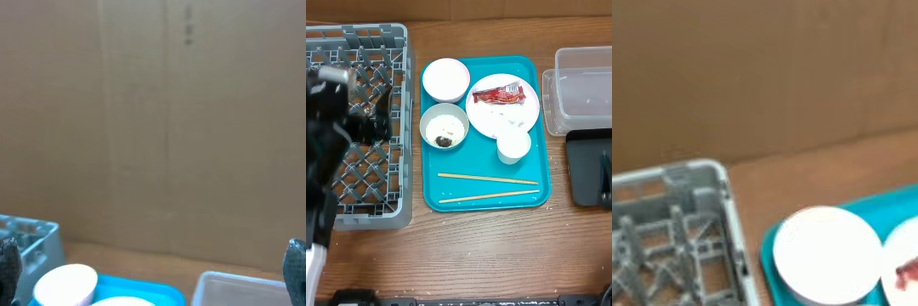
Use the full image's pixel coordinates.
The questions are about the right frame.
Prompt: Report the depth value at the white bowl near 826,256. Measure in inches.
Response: 17.5

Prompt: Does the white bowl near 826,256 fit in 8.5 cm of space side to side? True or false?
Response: false

